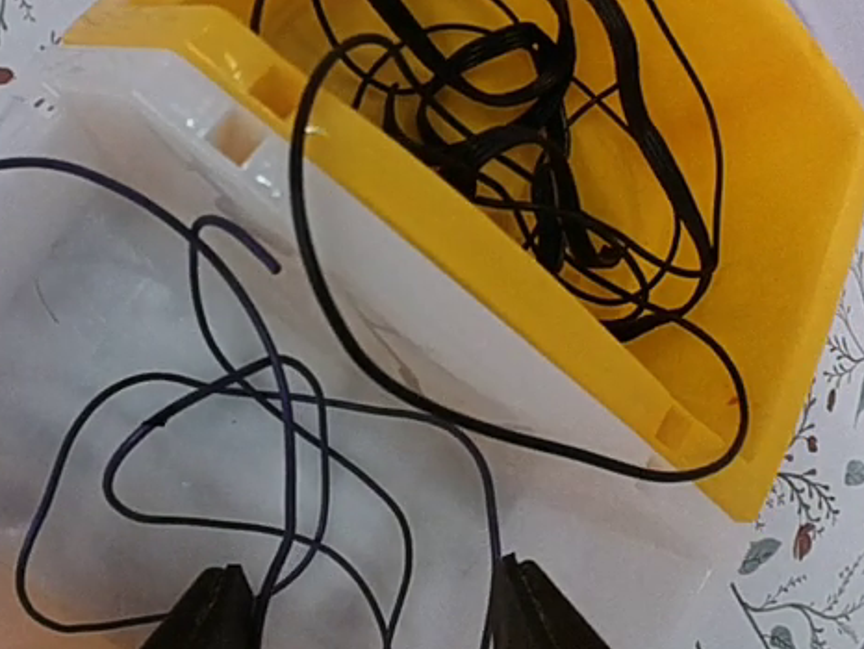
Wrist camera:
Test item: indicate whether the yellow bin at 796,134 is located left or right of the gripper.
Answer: Right
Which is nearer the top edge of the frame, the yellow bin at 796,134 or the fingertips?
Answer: The yellow bin at 796,134
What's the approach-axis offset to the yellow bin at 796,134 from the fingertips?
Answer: About 0.079 metres
